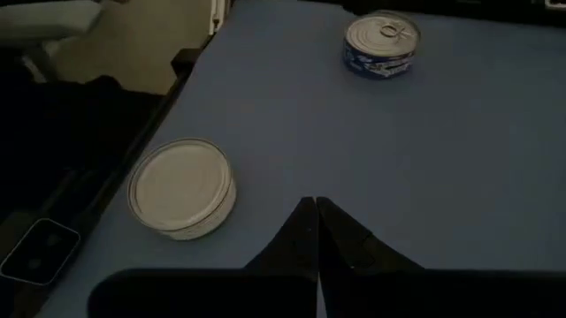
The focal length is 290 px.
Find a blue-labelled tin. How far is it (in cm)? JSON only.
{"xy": [382, 38], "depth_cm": 31.7}
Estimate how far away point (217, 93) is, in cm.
33.3
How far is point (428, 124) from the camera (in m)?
0.289
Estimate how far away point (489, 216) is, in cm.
23.6
